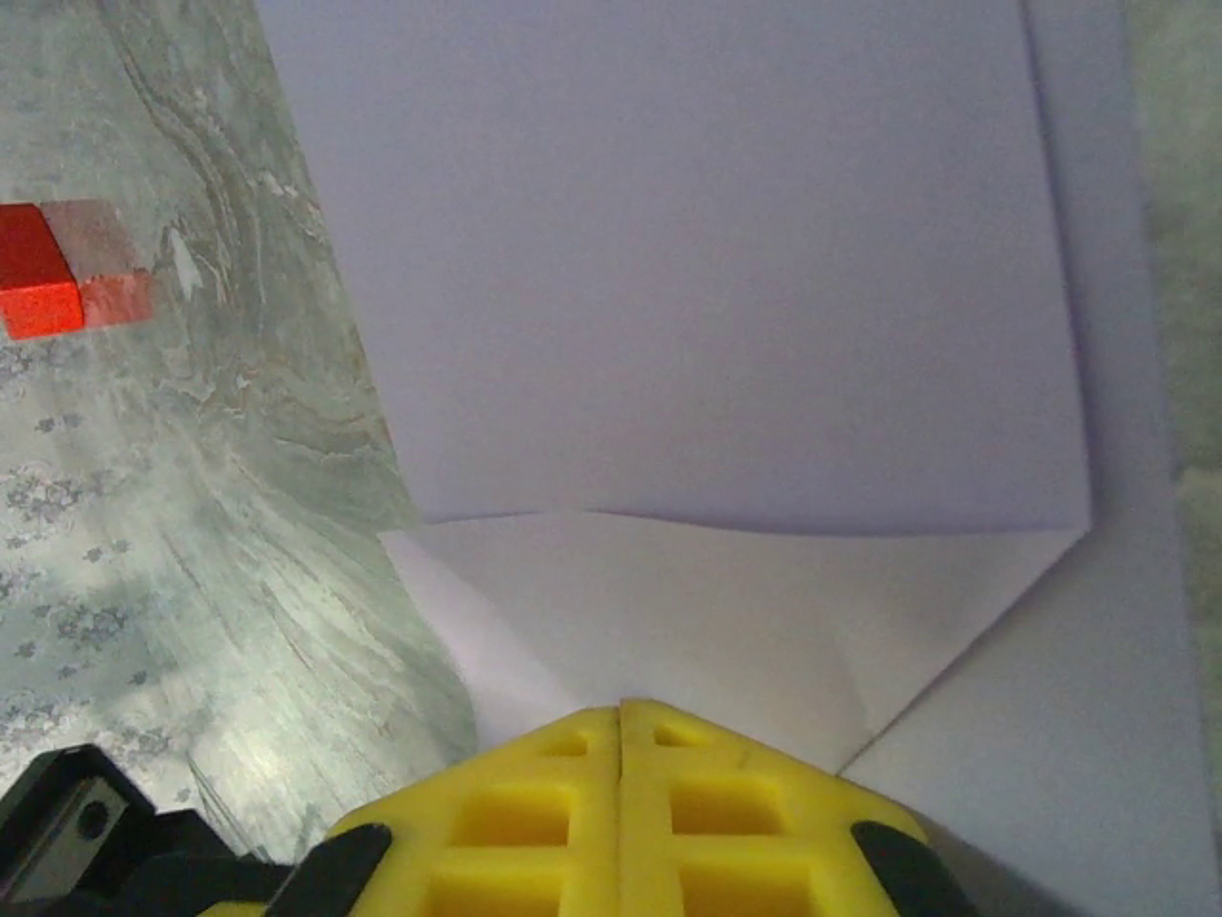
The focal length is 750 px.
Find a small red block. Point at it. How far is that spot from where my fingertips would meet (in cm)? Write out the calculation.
Where the fingertips would meet: pixel (622, 741), depth: about 9.3 cm
Small red block: pixel (41, 297), depth: about 33.1 cm
Ahead = object depth - fingertip depth = 33.1 - 9.3 = 23.8 cm
Right of the fingertips: about -25.8 cm
Down from the fingertips: about -10.8 cm
Straight-line distance = sqrt(ahead^2 + right^2 + down^2) = sqrt(23.8^2 + (-25.8)^2 + (-10.8)^2) = 36.7 cm
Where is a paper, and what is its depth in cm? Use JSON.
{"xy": [707, 262], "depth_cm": 6.4}
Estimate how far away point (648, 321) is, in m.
0.07
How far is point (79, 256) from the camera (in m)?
0.31
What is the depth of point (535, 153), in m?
0.08
